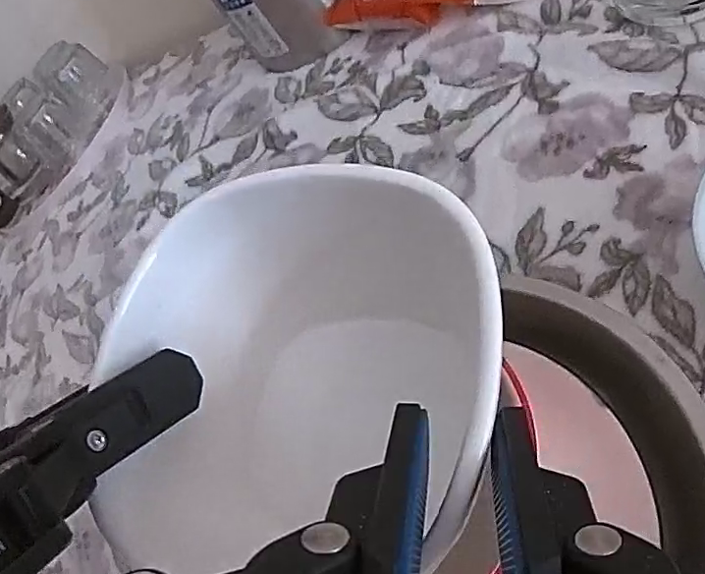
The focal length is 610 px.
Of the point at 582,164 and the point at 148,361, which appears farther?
the point at 582,164

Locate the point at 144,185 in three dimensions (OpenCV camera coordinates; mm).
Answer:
(-203, -95, 555)

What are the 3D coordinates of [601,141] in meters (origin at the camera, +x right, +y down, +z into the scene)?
(0.138, -0.082, 0.311)

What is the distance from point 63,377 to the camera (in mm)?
475

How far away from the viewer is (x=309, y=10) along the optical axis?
47.2cm

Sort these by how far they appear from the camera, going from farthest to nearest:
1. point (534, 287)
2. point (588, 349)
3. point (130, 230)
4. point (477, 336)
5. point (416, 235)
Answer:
point (130, 230) > point (534, 287) > point (588, 349) > point (416, 235) > point (477, 336)

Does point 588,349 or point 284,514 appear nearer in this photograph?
point 284,514

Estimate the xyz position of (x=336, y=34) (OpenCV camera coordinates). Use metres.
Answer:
(-0.019, -0.218, 0.495)

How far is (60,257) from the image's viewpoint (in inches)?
23.11

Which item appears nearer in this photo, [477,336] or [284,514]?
[477,336]

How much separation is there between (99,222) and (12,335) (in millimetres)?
156

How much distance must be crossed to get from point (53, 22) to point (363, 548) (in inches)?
33.95

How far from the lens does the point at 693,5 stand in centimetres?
31.0

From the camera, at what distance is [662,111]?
0.298 meters

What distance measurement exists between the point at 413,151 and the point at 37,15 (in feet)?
2.153

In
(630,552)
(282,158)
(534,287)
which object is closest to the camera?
(630,552)

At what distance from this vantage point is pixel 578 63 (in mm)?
345

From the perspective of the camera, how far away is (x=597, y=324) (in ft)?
0.671

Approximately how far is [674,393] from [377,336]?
0.099 metres

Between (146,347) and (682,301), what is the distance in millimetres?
223

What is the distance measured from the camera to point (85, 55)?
0.665m

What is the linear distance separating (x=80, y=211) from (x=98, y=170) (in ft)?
0.185

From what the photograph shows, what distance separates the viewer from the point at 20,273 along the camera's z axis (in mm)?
631
